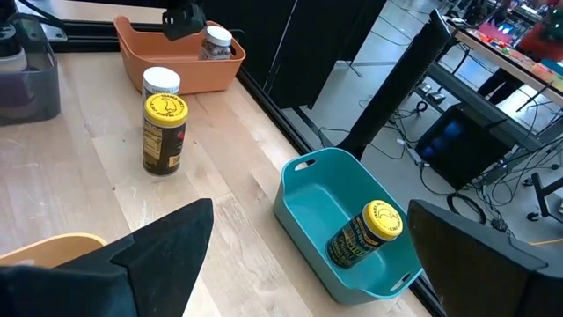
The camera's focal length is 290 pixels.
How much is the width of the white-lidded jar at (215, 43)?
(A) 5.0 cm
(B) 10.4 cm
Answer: A
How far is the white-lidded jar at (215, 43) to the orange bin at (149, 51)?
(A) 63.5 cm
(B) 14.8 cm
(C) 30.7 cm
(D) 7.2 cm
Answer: B
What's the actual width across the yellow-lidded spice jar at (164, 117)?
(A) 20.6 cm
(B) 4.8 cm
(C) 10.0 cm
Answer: B
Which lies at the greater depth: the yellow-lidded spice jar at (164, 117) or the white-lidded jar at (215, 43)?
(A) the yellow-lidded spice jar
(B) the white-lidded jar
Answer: B
